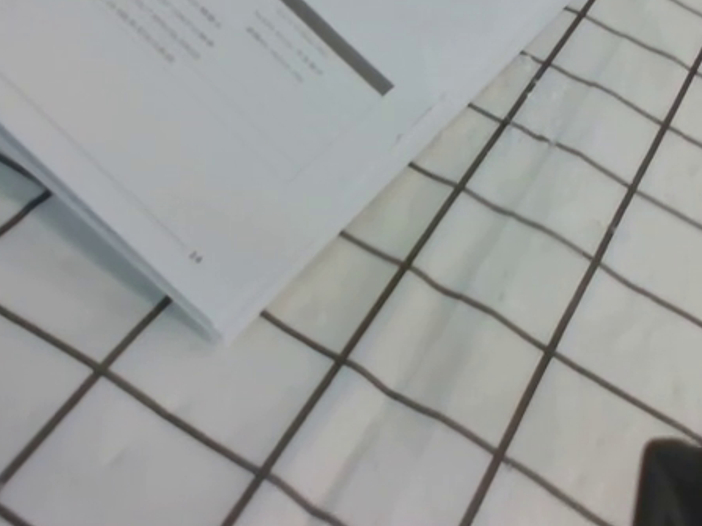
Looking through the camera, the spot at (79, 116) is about 0.263 m away.
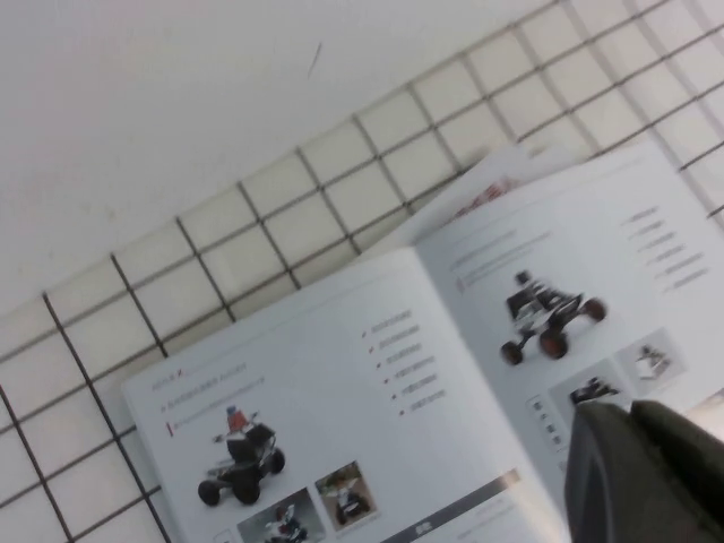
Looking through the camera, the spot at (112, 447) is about 0.445 m away.
